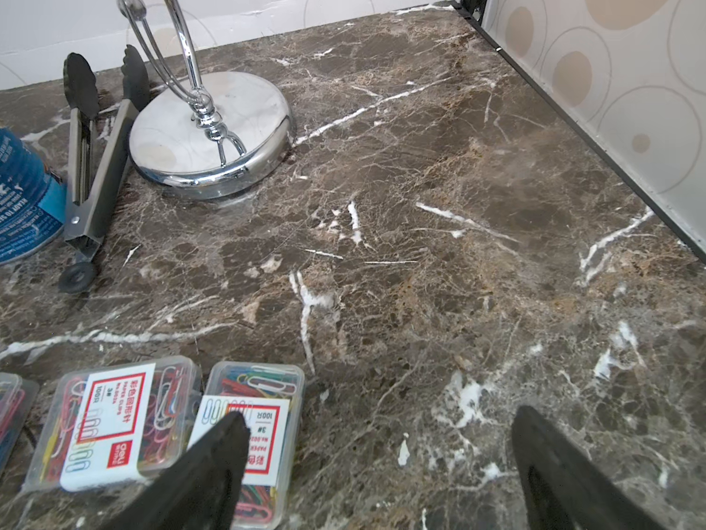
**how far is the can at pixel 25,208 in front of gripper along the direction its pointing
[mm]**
149

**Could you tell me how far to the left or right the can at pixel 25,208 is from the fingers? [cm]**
25.9 left

